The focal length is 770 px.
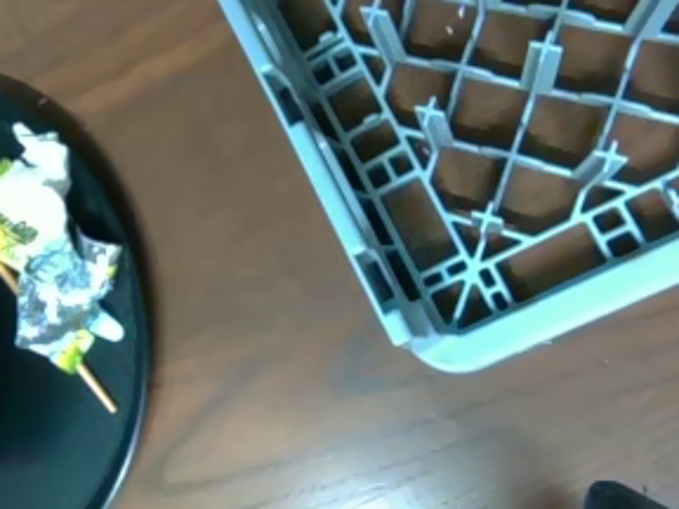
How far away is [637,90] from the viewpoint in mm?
417

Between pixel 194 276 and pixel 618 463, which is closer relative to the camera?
pixel 618 463

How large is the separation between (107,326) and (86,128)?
131 millimetres

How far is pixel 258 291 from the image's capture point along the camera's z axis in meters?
0.460

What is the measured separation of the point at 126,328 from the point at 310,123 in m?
0.191

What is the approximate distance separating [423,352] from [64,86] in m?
0.286

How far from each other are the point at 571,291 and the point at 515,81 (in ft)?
0.368

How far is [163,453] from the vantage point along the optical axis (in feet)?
1.535

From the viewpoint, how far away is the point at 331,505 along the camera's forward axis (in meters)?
0.449

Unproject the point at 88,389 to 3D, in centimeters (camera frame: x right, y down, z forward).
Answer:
(-16.2, 8.8, 47.3)

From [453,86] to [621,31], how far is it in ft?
0.267

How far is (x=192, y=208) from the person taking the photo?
0.469m

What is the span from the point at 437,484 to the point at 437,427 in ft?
0.102

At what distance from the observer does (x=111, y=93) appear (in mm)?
480

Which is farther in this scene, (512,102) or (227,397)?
(227,397)

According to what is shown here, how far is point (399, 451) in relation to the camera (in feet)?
1.455

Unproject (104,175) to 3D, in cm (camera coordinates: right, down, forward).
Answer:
(-15.2, -5.2, 47.9)

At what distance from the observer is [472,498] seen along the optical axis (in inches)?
17.16

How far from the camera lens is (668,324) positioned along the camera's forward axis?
16.64 inches

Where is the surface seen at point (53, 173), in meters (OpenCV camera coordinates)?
(-0.176, -0.051, 0.449)

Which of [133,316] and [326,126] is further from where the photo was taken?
[133,316]
